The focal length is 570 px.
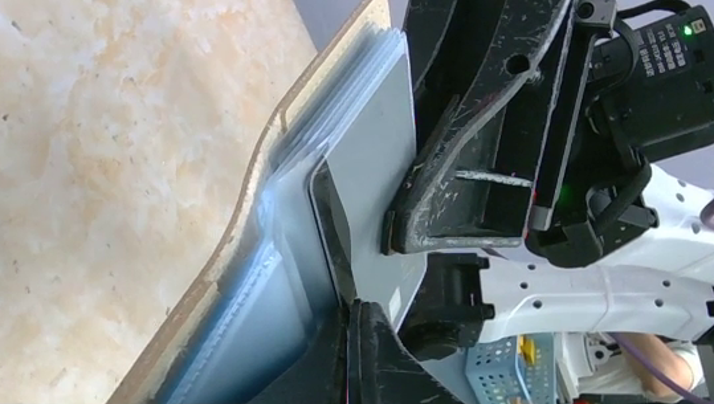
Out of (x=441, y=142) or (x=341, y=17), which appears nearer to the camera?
(x=441, y=142)

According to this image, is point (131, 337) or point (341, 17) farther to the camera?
point (341, 17)

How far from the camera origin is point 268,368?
113 mm

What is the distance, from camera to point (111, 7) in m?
0.411

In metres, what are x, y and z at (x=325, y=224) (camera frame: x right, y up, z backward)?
(-0.007, -0.005, -0.128)

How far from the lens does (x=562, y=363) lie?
1.368m

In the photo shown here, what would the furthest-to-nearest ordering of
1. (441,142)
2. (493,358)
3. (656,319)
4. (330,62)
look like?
(493,358), (656,319), (441,142), (330,62)

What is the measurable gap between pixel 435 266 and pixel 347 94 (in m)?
0.376

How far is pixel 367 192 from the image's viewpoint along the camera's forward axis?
0.477 ft

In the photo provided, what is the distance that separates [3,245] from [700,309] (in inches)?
19.71

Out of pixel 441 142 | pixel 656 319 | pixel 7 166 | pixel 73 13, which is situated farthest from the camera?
pixel 656 319

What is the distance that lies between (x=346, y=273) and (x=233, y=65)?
42.8 centimetres

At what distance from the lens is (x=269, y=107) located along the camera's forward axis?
0.568 metres

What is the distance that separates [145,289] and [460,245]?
25.0 centimetres

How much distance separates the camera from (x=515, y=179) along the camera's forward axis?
20.9cm

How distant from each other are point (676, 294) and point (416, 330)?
0.711ft

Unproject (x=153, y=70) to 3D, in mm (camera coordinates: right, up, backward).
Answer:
(-152, 97, -432)

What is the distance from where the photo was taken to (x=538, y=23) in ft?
0.656

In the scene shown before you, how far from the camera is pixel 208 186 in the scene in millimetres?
453

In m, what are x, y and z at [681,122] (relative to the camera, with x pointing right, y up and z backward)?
(0.150, 0.037, -0.266)

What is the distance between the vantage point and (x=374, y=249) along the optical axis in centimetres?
15.5

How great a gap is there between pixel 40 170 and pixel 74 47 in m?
0.094

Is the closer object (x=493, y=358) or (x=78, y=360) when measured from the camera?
(x=78, y=360)
